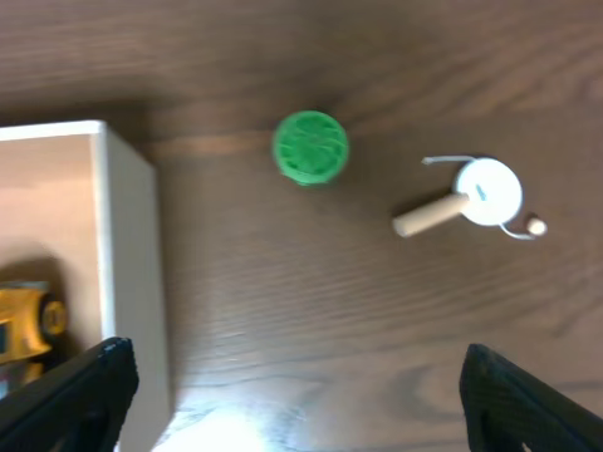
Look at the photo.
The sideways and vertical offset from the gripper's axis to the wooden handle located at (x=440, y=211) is 10.7 centimetres to the right and 4.5 centimetres down.
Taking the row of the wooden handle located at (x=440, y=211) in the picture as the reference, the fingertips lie below it.
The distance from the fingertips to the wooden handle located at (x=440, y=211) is 23.6 centimetres.
